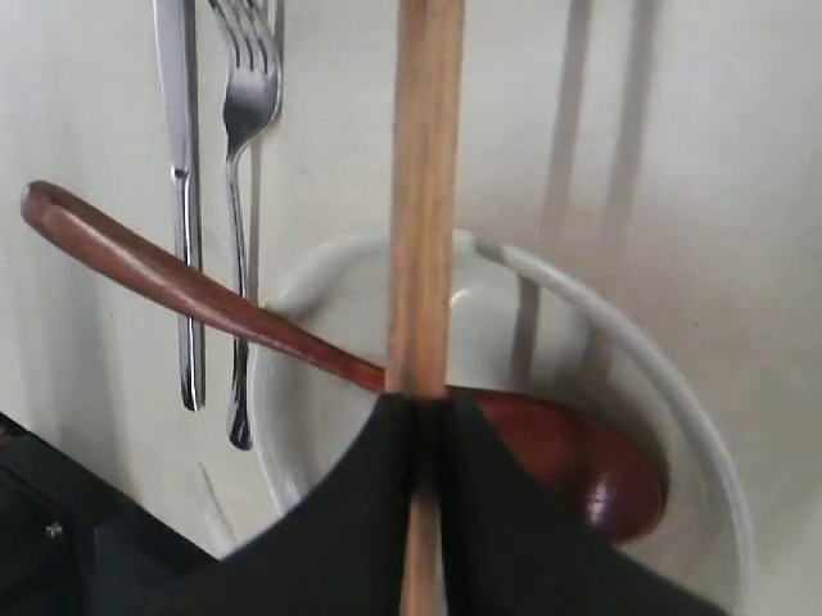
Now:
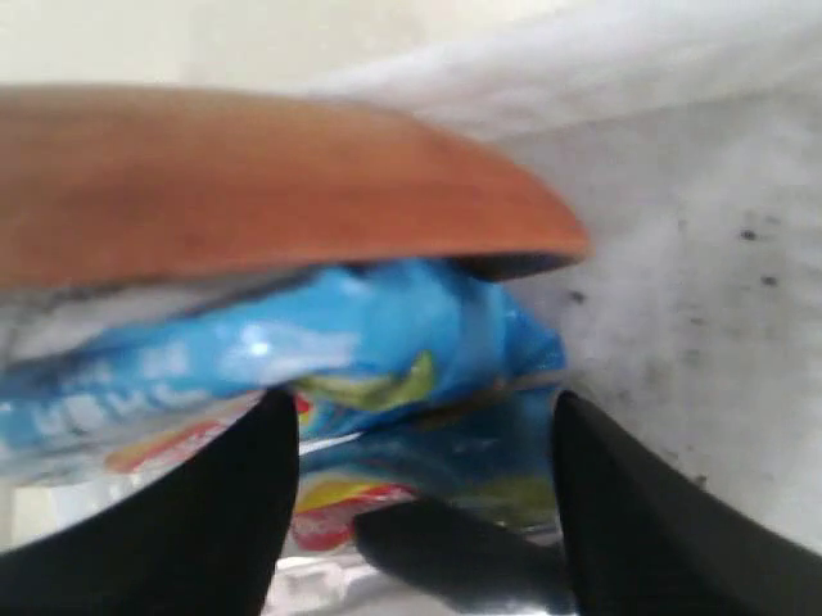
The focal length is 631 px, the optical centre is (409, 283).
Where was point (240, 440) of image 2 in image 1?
on the gripper
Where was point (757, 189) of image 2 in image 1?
out of view
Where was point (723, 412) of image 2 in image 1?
out of view
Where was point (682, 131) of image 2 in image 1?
out of view
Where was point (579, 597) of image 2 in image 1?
on the gripper
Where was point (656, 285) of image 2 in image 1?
out of view
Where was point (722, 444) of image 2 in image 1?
out of view
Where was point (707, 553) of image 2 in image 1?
on the gripper
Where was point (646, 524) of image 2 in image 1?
on the gripper
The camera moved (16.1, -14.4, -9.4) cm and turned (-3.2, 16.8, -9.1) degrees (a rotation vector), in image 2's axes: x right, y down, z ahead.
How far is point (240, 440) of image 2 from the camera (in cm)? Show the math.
Same point in image 1: it moves with the camera, so can't triangulate
Depth by eye ≈ 9.4 cm
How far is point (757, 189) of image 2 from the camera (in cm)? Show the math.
Same point in image 1: out of view, so can't triangulate
Depth by eye ≈ 13.8 cm
